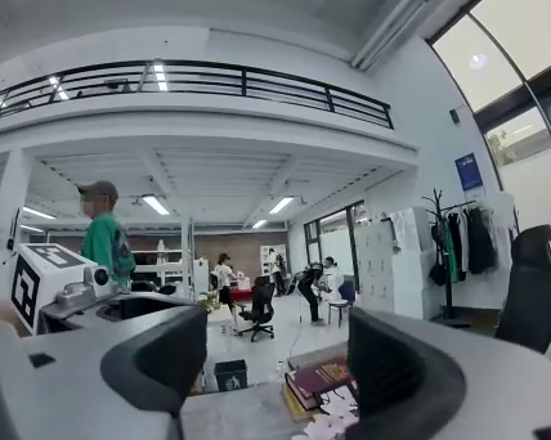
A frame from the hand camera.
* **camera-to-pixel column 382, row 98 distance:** 3.12 m
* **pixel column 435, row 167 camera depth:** 2.31 m
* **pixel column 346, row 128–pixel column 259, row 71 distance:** 1.47 m
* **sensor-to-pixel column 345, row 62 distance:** 3.23 m
